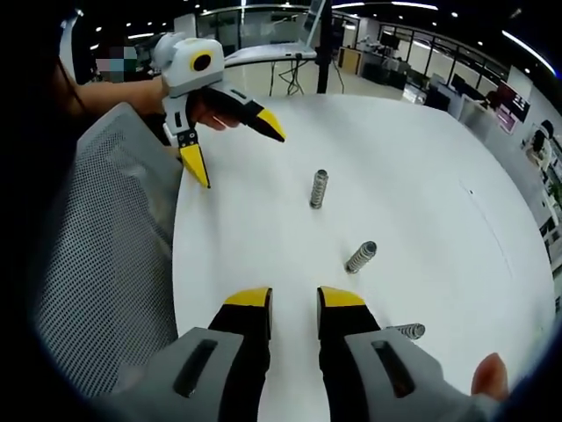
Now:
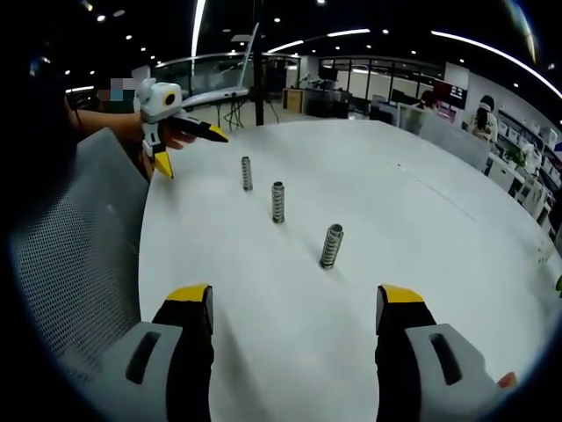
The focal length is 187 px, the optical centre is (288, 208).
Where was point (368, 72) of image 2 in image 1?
[430, 48]
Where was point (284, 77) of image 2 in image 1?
[341, 36]
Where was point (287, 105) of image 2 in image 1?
[343, 63]
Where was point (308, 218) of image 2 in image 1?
[382, 269]
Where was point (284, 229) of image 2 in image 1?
[354, 283]
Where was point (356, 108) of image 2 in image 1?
[414, 82]
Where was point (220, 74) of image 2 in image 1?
[272, 24]
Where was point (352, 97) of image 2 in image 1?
[411, 69]
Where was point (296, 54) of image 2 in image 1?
[355, 15]
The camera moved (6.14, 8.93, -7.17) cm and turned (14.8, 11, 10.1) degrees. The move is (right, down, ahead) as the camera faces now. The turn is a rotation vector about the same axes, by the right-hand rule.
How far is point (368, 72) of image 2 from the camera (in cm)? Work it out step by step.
Match in image 1: (430, 48)
Lens distortion: too large to triangulate
Estimated depth ≈ 417.3 cm
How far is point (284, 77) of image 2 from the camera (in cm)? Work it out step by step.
Match in image 1: (341, 36)
Lens distortion: too large to triangulate
Estimated depth ≈ 500.7 cm
